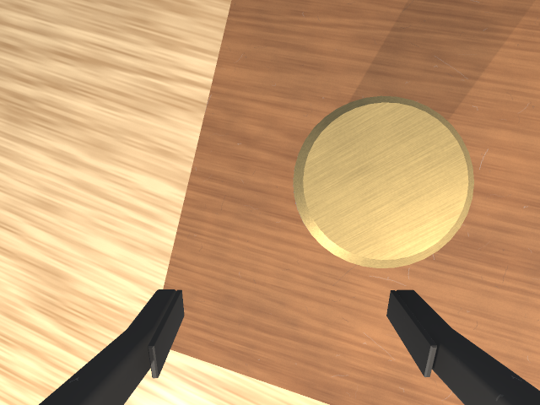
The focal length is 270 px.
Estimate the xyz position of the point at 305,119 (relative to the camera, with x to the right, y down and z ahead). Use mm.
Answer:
(30, -69, 226)

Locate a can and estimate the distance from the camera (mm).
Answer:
(383, 181), 100 mm

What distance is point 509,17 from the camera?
20.5 centimetres

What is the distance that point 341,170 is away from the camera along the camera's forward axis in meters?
0.102

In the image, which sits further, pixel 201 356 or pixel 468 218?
pixel 201 356

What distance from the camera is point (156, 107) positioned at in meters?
0.245

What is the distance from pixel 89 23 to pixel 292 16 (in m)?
0.191

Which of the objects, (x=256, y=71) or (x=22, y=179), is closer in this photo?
(x=256, y=71)

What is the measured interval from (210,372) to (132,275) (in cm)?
11.0

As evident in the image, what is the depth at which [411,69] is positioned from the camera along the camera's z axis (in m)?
0.214

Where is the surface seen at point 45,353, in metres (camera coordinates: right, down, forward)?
(-0.214, 0.144, 0.259)

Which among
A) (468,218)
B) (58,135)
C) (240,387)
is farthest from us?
(58,135)

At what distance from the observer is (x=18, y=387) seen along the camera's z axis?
0.263 metres

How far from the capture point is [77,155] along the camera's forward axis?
256mm

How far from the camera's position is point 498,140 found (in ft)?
0.673

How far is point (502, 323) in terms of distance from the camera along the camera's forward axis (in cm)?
20.3

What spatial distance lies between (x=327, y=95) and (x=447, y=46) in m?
0.097

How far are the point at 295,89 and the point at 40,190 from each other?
0.848 ft
